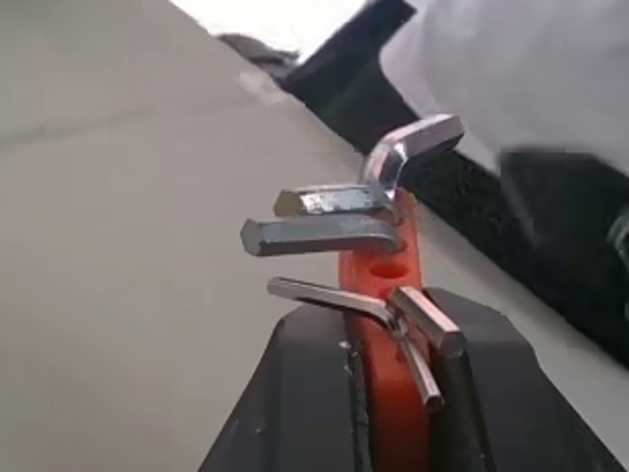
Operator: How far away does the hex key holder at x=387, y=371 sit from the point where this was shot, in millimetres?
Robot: 81 millimetres
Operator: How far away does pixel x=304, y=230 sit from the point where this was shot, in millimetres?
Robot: 94 millimetres
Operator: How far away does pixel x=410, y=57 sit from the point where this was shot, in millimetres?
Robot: 707 millimetres
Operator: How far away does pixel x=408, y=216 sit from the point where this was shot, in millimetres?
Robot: 104 millimetres
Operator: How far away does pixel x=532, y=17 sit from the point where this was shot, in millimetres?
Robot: 650 millimetres
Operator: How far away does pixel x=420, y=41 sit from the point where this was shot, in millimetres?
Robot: 701 millimetres
